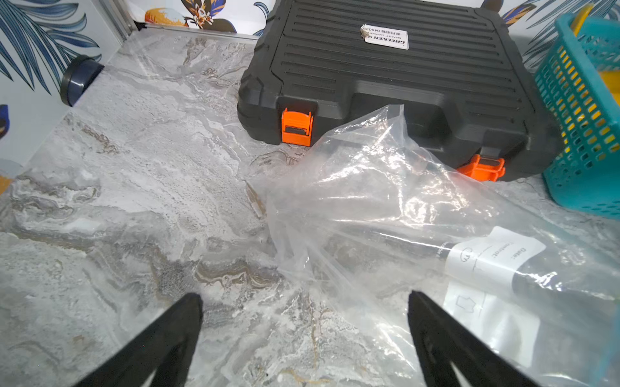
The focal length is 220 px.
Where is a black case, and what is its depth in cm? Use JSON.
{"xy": [461, 82], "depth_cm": 26.4}
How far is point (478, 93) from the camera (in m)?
0.26
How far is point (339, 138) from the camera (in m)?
0.21
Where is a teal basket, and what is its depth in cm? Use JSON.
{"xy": [563, 93], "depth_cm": 28.1}
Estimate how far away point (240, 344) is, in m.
0.20
